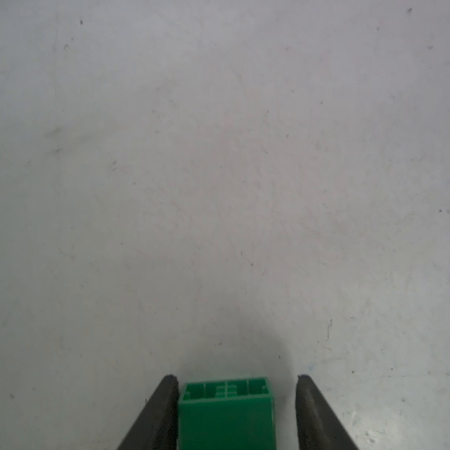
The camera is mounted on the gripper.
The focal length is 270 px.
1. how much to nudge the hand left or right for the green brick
The lateral shift required before the jaws line up with the green brick is 0.2 cm to the left.
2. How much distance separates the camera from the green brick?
From the lens, the green brick is about 8.1 cm away.
